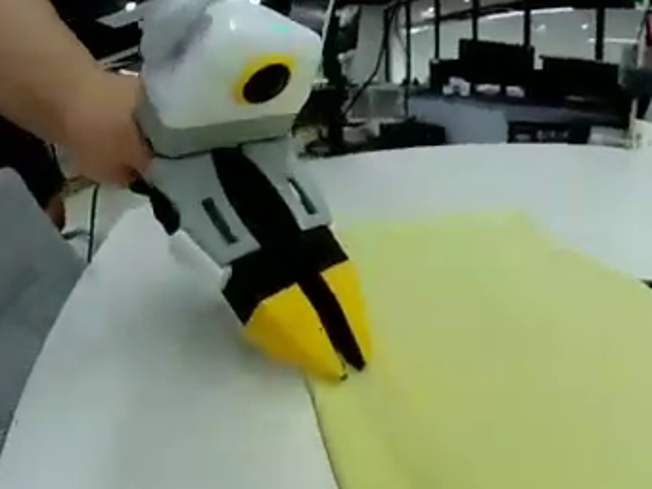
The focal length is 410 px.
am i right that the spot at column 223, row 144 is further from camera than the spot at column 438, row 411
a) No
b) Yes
b
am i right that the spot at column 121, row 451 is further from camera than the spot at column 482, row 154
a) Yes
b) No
b
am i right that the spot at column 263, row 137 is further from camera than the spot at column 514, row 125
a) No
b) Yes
a
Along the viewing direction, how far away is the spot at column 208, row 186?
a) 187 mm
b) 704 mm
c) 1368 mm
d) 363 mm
a
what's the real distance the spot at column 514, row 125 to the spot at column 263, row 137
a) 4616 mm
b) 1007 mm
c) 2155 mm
c
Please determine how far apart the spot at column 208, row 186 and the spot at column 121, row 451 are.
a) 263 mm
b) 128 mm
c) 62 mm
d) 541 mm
b
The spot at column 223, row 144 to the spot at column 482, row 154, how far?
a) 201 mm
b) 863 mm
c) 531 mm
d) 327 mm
c
